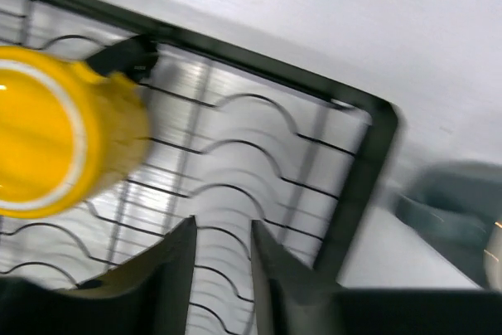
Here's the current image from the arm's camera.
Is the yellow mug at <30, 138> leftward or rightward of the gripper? With respect to the fingers, the yellow mug at <30, 138> is located on the left.
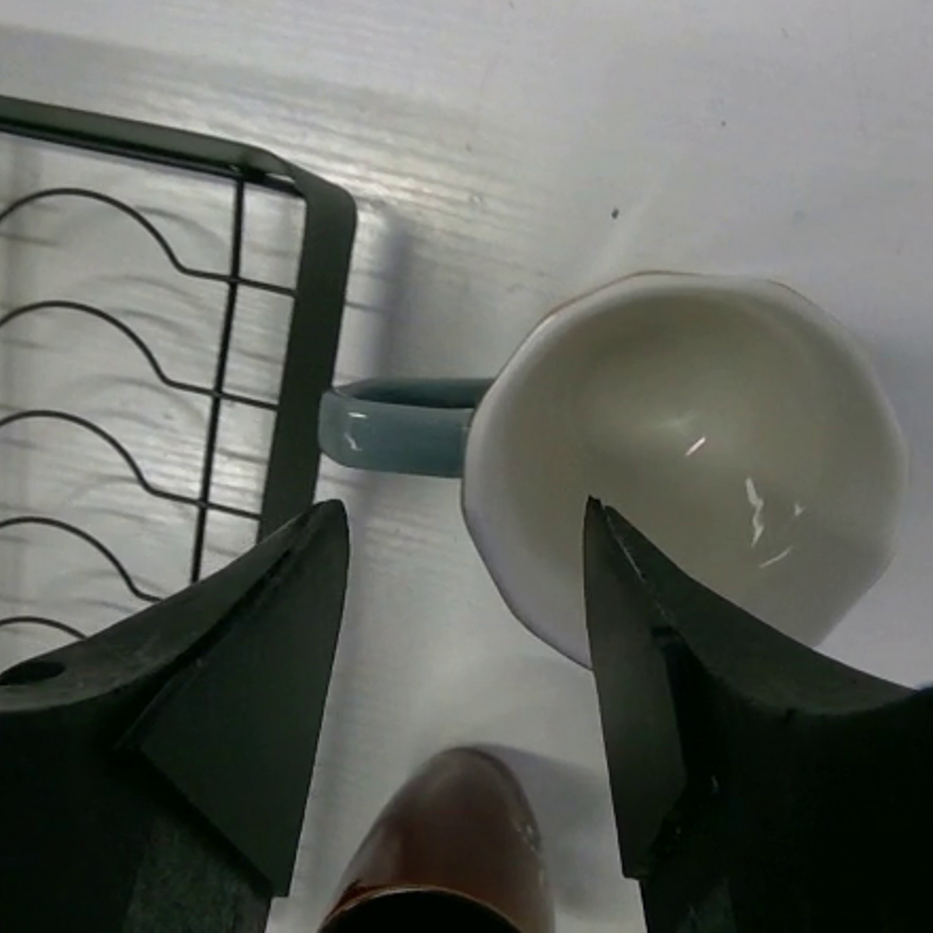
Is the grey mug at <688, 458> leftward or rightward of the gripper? With respect to the fingers, the grey mug at <688, 458> is located on the right.
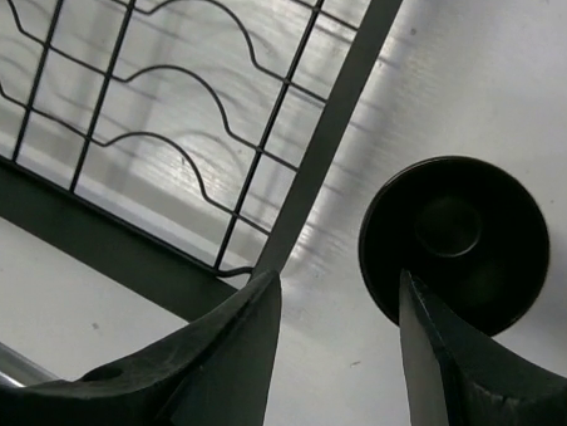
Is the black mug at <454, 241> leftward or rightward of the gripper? With respect to the fingers, the black mug at <454, 241> is located on the right.
